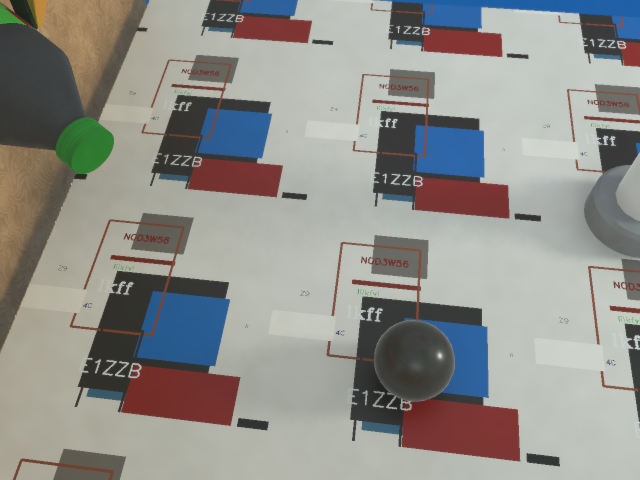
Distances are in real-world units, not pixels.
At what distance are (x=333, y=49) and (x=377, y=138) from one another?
0.505 ft

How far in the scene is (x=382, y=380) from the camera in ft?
1.66

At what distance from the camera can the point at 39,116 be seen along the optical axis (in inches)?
13.47

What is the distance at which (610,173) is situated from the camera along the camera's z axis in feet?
2.02

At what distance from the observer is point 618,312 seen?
0.57m

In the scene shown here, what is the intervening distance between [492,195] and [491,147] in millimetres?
66

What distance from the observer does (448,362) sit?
49.5 cm

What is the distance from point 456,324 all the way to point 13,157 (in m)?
0.45

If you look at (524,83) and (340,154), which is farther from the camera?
(524,83)

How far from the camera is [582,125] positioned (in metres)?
0.70

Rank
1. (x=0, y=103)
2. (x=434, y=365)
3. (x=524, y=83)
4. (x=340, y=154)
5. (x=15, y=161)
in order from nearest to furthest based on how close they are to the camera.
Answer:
(x=0, y=103), (x=434, y=365), (x=15, y=161), (x=340, y=154), (x=524, y=83)

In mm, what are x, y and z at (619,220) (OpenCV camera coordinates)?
(283, -18, 587)

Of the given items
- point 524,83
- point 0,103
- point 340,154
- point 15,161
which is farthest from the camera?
point 524,83

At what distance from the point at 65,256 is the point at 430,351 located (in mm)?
371

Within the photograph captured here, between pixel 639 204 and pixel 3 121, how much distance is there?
0.52 metres

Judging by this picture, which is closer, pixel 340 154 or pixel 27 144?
pixel 27 144

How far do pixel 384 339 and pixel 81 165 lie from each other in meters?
0.27

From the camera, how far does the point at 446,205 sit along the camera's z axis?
642 mm

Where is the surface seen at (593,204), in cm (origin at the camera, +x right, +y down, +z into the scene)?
(26.7, -3.5, 60.6)

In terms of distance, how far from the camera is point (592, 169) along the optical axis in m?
0.66

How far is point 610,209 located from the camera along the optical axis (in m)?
0.59

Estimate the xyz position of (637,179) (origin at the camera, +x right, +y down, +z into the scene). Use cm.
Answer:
(28.7, -5.5, 56.0)

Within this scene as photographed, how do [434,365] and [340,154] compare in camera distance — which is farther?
[340,154]
